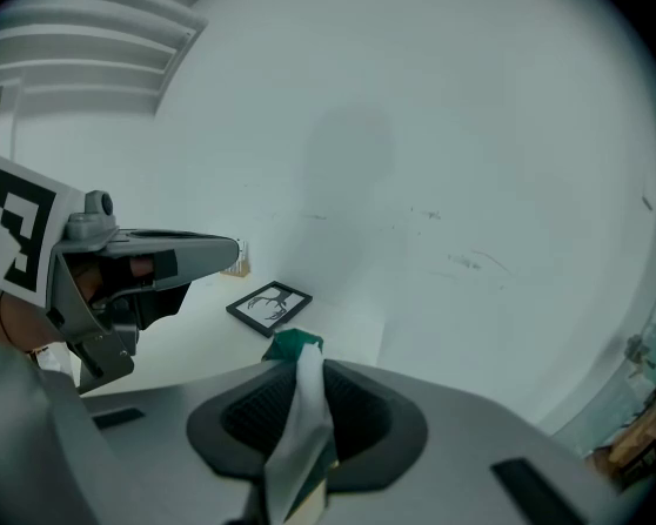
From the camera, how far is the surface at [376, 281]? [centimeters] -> ~43.3 cm
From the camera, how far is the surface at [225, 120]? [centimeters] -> ~45.0 cm
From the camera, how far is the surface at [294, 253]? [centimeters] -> ~50.3 cm
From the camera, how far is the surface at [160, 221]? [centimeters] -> ~78.7 cm
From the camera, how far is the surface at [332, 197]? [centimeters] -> ~42.0 cm
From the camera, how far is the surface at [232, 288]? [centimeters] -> ~49.6 cm
